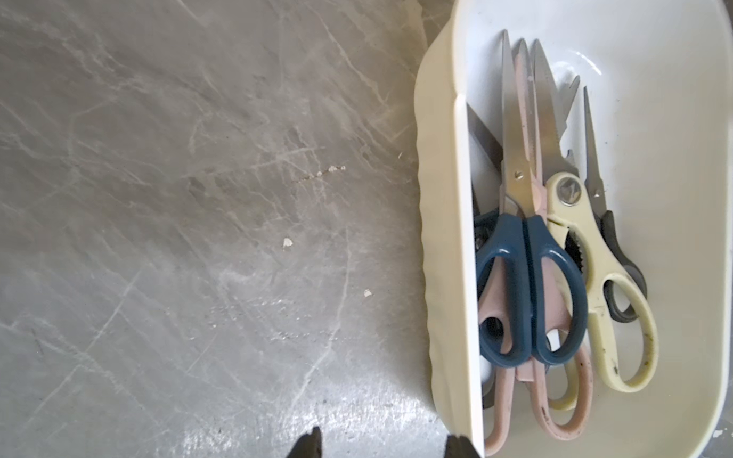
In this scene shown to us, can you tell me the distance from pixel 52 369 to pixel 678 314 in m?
0.319

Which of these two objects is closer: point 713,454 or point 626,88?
point 626,88

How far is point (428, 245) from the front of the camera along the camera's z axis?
7.27 inches

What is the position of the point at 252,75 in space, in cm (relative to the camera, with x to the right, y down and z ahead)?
(-5.4, -6.7, 17.5)

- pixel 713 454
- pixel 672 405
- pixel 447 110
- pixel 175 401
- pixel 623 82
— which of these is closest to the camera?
pixel 447 110

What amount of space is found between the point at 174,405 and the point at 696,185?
0.956 ft

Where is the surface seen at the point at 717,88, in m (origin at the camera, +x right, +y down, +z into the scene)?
(0.179, -0.067, 0.181)

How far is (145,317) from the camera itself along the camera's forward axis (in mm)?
163

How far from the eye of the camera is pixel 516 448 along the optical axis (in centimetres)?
19.5

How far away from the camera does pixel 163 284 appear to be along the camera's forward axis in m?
0.165

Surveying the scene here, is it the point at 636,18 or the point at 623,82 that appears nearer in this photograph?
the point at 636,18

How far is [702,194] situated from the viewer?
189 mm

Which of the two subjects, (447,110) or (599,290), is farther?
(599,290)

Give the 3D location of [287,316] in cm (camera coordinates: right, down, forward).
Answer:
(-4.0, 4.2, 18.1)

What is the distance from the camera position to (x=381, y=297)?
19.5cm

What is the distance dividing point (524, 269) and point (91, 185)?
0.655 ft

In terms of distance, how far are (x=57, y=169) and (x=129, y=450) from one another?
0.120 meters

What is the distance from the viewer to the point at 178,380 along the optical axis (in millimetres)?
167

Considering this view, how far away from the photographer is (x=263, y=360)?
178 millimetres

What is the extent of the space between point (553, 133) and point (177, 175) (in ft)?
0.652

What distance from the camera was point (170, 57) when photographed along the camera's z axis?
0.543ft

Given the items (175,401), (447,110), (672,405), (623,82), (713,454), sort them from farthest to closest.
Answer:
(713,454) → (623,82) → (672,405) → (175,401) → (447,110)

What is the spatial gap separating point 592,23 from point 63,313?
28.8 centimetres
